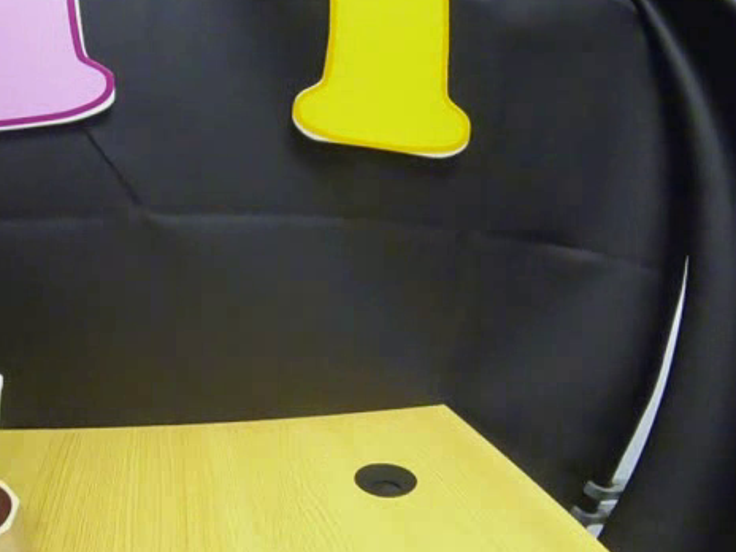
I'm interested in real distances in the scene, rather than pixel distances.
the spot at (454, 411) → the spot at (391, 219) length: 27.8 cm
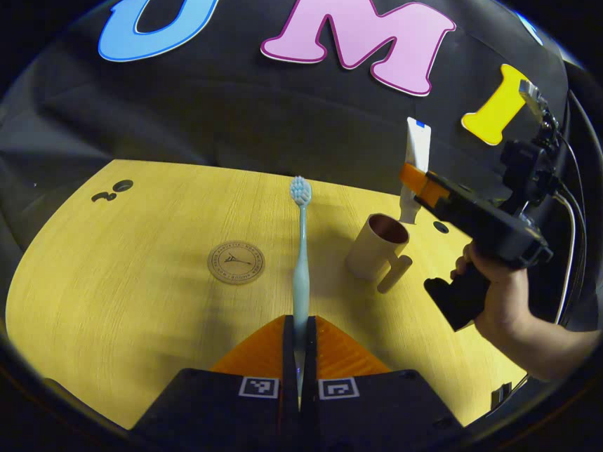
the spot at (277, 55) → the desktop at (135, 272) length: 47.9 cm
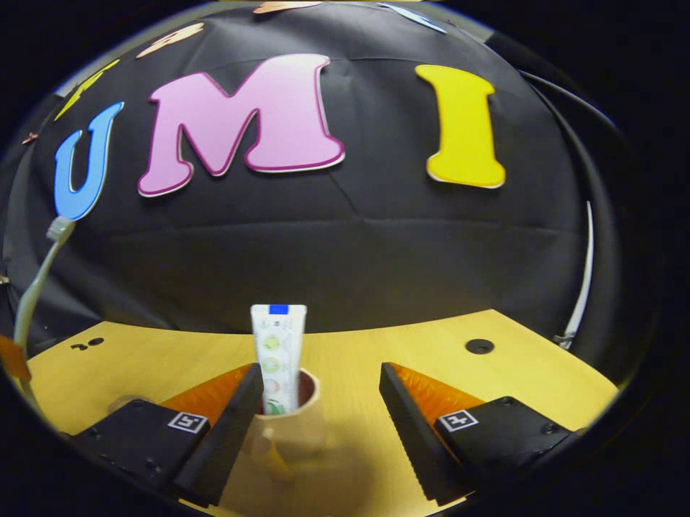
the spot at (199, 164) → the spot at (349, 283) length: 35.0 cm
